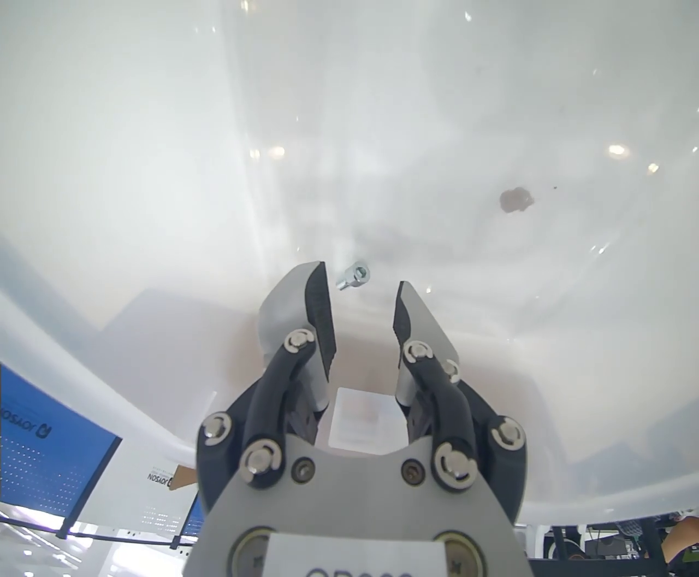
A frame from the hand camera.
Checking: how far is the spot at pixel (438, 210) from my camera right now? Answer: Approximately 11.7 cm.
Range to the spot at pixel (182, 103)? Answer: Approximately 9.7 cm.
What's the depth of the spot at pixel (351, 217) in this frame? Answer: Approximately 12.9 cm.
